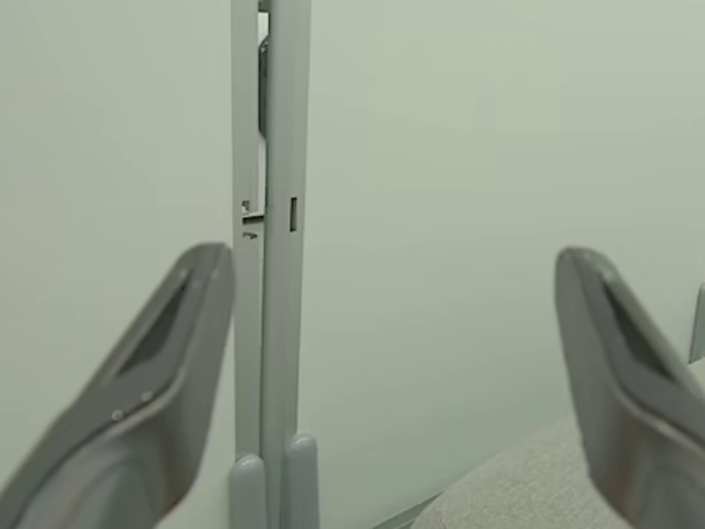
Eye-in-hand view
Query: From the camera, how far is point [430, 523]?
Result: Close to 23.4 in.
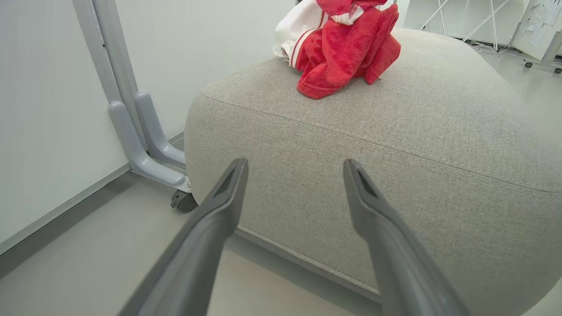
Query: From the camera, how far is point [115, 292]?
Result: Close to 16.8 in.
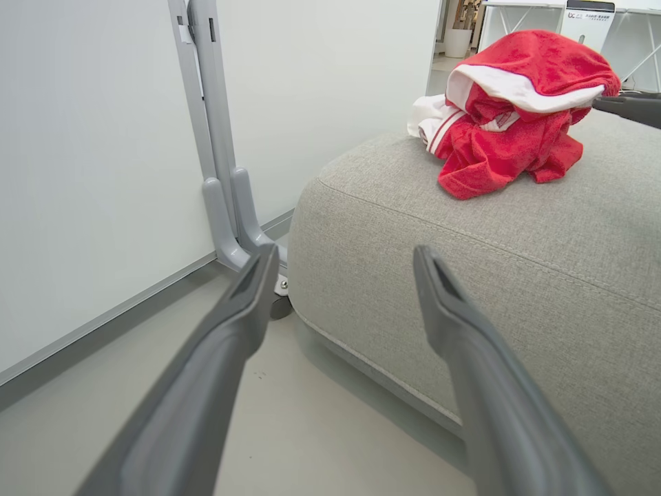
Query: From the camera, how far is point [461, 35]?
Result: Close to 175.3 in.
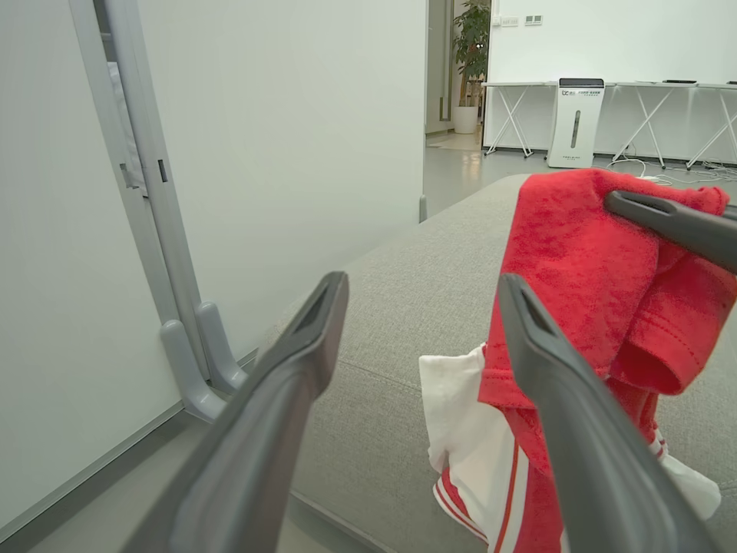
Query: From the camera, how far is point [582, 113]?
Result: Close to 109.1 in.
